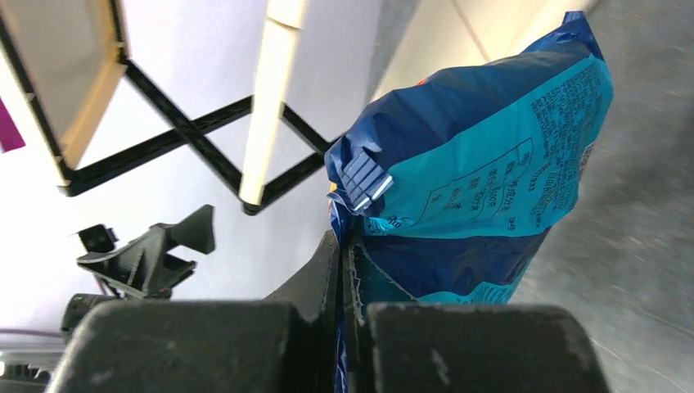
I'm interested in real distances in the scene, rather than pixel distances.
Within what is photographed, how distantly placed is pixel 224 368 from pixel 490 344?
0.024 meters

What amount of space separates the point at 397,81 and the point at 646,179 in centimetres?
37.6

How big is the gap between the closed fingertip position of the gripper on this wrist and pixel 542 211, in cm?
8.9

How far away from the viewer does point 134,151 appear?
17.55 inches

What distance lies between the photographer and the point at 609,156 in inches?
9.41

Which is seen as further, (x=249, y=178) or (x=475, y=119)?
(x=249, y=178)

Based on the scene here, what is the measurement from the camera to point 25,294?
0.755 meters

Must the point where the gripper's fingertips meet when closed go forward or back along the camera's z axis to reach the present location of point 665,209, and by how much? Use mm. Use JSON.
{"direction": "forward", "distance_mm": 54}

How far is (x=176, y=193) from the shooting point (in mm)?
775

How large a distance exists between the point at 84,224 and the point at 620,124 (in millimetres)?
909

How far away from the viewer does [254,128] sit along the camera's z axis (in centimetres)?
34.1

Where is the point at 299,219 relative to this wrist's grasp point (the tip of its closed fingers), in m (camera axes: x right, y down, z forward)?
(-0.109, 0.037, 0.714)

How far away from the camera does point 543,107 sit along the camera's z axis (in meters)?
0.138

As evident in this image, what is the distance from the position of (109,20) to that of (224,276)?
565 mm

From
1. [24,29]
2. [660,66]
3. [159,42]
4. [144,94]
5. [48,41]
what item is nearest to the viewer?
[660,66]

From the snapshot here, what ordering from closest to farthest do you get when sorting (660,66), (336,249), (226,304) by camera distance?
(226,304)
(336,249)
(660,66)

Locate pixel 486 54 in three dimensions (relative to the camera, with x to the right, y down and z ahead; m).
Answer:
(0.136, -0.138, 0.339)

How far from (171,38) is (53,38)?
39.8 cm

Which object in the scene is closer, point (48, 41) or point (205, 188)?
point (48, 41)

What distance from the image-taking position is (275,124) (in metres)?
0.335

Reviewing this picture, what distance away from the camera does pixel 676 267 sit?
0.195 m

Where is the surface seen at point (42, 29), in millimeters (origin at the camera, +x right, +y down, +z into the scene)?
(-275, -153, 320)

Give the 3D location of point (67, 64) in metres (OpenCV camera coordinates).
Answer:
(-0.303, -0.146, 0.382)

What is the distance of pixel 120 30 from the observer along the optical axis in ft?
1.568

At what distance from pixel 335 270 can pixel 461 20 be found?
15.11 inches

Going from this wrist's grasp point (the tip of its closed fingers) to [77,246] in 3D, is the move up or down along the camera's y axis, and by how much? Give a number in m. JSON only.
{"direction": "down", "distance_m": 0.048}

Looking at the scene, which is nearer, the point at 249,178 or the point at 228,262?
the point at 249,178
